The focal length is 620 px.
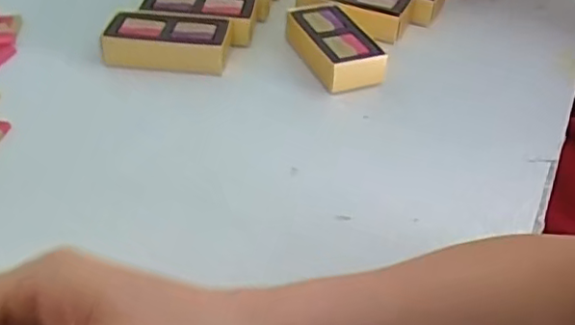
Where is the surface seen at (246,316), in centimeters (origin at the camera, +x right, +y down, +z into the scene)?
(-1.5, 5.7, 22.8)

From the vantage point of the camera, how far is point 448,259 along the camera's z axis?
0.306 meters

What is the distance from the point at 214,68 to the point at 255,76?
3.8cm

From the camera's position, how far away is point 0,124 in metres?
0.492

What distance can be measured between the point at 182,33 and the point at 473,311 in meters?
0.382

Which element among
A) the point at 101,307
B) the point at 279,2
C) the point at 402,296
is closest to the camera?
the point at 101,307

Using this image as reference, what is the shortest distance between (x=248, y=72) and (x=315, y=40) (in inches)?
2.67

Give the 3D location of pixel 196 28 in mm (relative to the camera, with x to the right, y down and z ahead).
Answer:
(-85, -126, 582)

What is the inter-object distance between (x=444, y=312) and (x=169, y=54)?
0.367 metres

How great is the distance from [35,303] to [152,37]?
0.391 meters

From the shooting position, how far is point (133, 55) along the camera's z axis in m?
0.562

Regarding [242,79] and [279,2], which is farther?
[279,2]

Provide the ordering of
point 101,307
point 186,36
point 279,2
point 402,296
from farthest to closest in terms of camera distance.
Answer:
1. point 279,2
2. point 186,36
3. point 402,296
4. point 101,307

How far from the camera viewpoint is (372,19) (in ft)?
2.033

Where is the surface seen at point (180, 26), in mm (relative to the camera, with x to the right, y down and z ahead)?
(-100, -127, 580)

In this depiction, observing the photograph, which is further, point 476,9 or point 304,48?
point 476,9

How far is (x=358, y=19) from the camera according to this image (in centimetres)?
61.5

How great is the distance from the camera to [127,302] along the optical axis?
0.211 m

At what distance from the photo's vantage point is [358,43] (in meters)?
0.565

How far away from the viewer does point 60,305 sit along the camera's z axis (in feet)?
0.690

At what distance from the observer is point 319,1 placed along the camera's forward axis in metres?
0.626

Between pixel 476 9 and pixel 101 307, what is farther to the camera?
pixel 476 9
